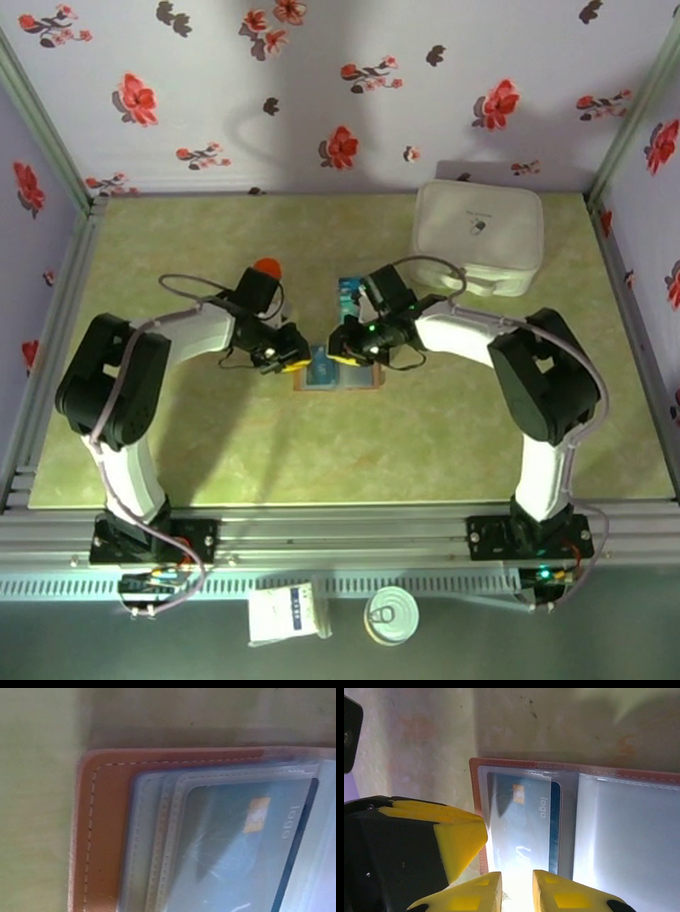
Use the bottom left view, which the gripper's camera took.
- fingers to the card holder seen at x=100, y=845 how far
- approx 1.1 in
